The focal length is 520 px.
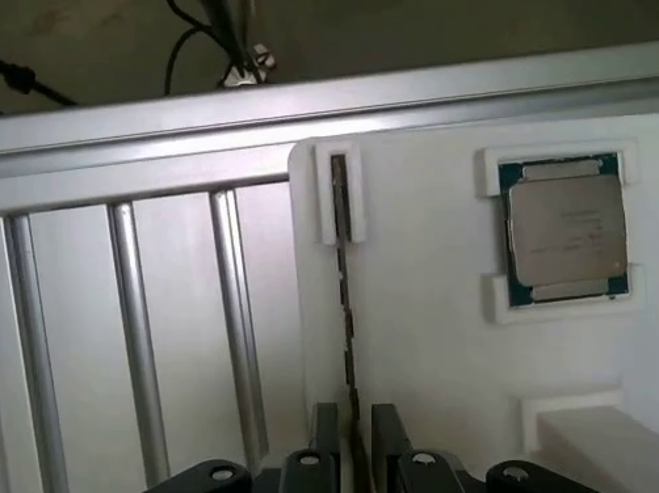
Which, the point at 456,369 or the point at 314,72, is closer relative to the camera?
the point at 456,369

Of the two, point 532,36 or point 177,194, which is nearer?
point 177,194

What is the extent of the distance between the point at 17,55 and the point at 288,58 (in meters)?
0.537

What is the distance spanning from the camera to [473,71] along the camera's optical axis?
0.666ft

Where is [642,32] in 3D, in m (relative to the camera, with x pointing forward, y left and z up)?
(1.067, -0.655, 0.449)

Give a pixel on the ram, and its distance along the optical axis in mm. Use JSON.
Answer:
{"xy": [345, 286], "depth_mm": 191}

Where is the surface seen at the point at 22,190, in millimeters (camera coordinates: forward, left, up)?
(193, 117, 21)

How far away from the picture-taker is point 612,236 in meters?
0.188

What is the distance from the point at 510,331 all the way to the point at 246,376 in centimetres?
10.4

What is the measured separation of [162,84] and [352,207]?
949mm

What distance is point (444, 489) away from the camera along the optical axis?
0.322 ft

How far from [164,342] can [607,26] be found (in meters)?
1.182

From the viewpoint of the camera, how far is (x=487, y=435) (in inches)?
7.93

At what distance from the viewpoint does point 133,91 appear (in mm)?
1001

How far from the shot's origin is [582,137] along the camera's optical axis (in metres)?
0.194

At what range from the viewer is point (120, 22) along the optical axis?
39.28 inches

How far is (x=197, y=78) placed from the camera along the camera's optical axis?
1008mm

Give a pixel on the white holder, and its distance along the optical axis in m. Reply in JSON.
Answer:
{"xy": [424, 338], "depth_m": 0.198}

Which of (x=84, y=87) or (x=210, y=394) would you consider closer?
(x=210, y=394)

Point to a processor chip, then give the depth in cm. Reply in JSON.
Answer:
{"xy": [563, 235], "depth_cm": 18.7}
